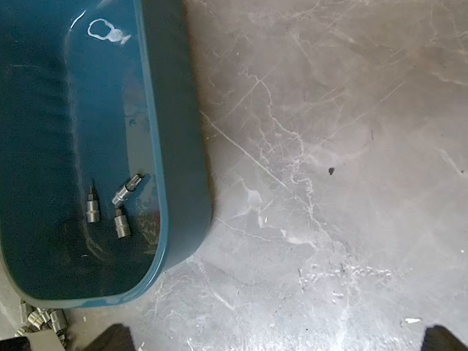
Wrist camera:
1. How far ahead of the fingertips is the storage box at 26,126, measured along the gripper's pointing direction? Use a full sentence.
Looking down the gripper's axis, the fingertips are behind the storage box at 26,126 by 18.5 centimeters.
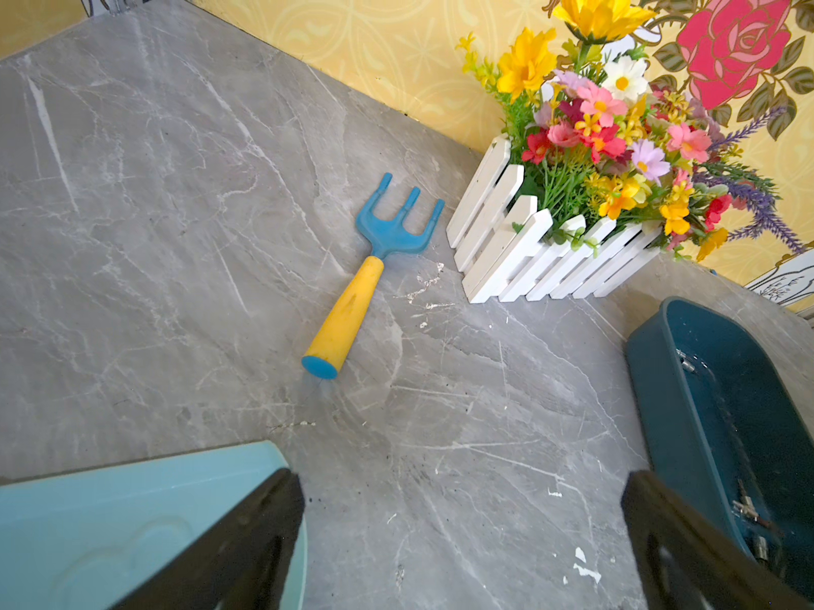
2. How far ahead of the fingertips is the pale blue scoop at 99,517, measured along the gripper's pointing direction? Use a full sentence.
Looking down the gripper's axis, the fingertips are behind the pale blue scoop at 99,517 by 3.7 centimeters.
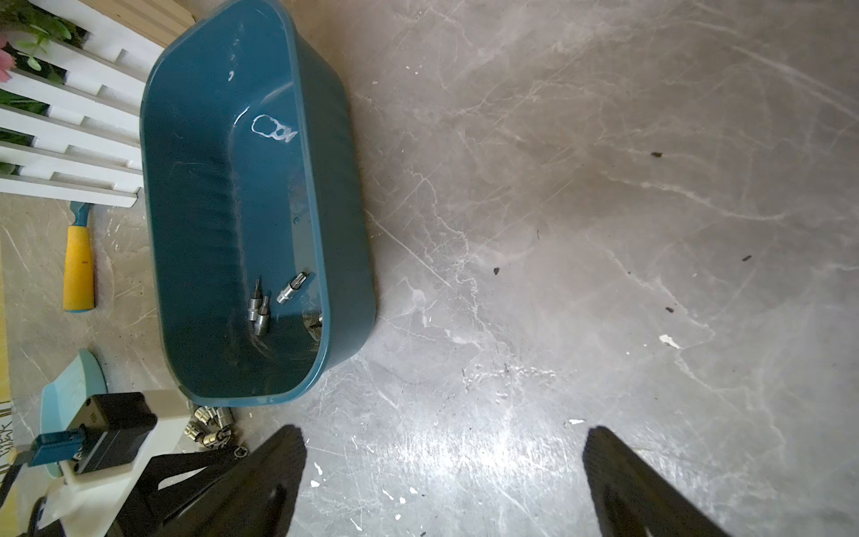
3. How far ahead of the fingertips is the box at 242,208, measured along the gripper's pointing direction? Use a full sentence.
Looking down the gripper's axis, the fingertips are behind the box at 242,208 by 21.6 centimeters.
